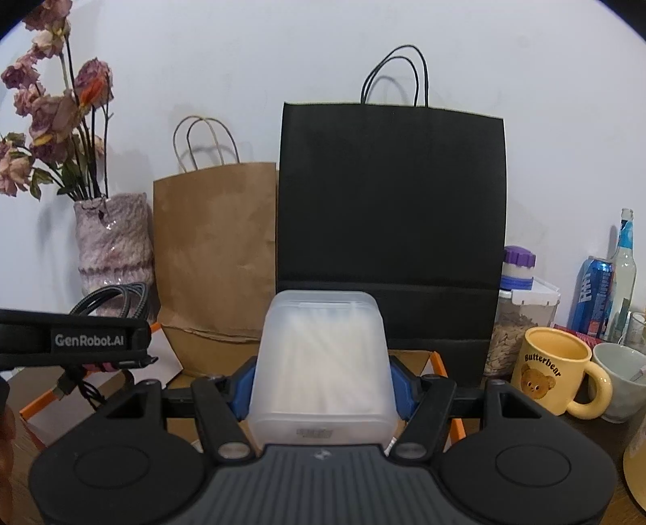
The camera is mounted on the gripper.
What's farther from the viewpoint: the point at (553, 446) or the point at (399, 280)?
point at (399, 280)
Who's closer to the camera, the point at (293, 353) or the point at (161, 321)?
point at (293, 353)
Does the camera see the point at (124, 255) at a greater distance than the point at (231, 383)? (Y/N)
Y
Let me know the depth of the point at (262, 37). [centimeters] Leave out the unit.
33.5
What's the straight distance from the point at (553, 446) over to the point at (231, 383), in centimeters? Leave out the unit.
10.0
